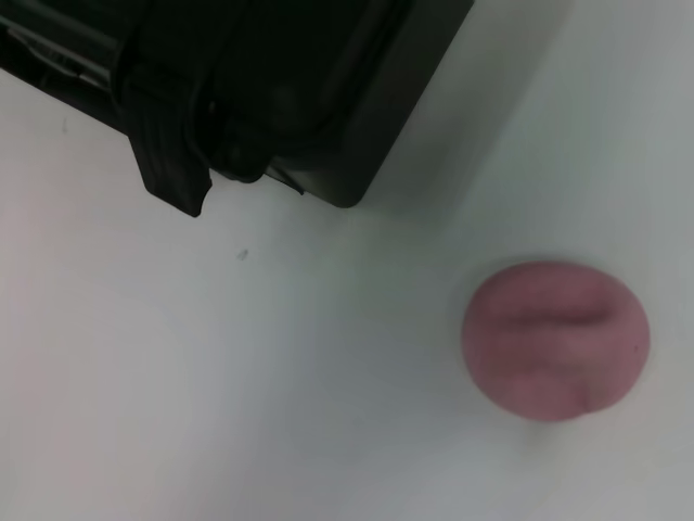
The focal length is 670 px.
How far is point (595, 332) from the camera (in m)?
0.260
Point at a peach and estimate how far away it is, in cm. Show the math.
Location: (554, 339)
Opposite edges: (461, 341), (648, 341)
Apparent size = 648 - 461 = 187 px
Actual size ~ 7.2 cm
Depth = focal length * actual size / apparent size = 670 * 7.2 / 187 = 25.8 cm
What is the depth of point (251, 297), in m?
0.303
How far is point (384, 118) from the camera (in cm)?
25.2
